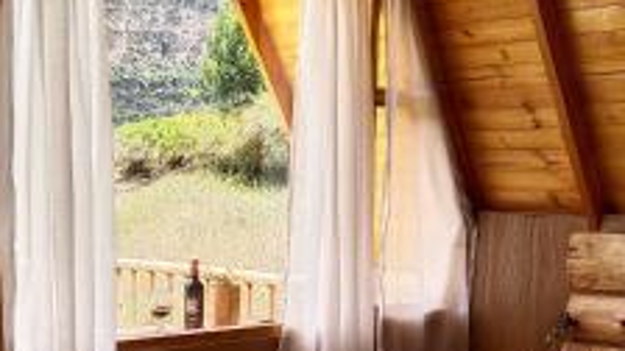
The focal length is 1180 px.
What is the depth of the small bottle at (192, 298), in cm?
382.0
